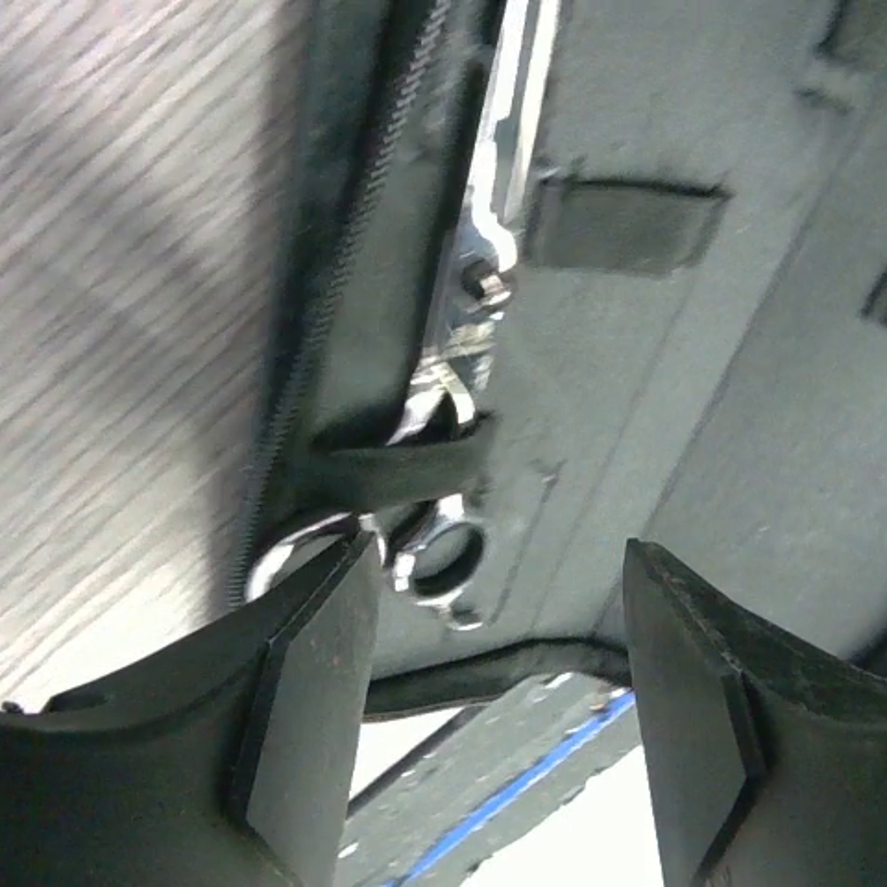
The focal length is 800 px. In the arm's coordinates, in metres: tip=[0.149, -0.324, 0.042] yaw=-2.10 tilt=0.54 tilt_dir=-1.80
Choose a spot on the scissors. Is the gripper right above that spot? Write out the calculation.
Scissors: at (470, 296)
Where the gripper would land: (449, 482)
Gap right in the image ≈ 0.007 m
Gap up in the image ≈ 0.041 m
Image right, in the arm's axes = (cos(yaw), sin(yaw)) = (cos(-2.10), sin(-2.10)) = (-0.505, -0.863)
Image up, in the arm's axes = (-sin(yaw), cos(yaw)) = (0.863, -0.505)
Move = gap right × image right + gap up × image up = 0.007 × (-0.505, -0.863) + 0.041 × (0.863, -0.505) = (0.032, -0.027) m
New position = tip + move = (0.149, -0.324) + (0.032, -0.027) = (0.181, -0.351) m
Length of the move = √(0.032² + (-0.027)²) = 0.042 m
Lined up (within 0.02 m)? 0.042 ≥ 0.02, so no
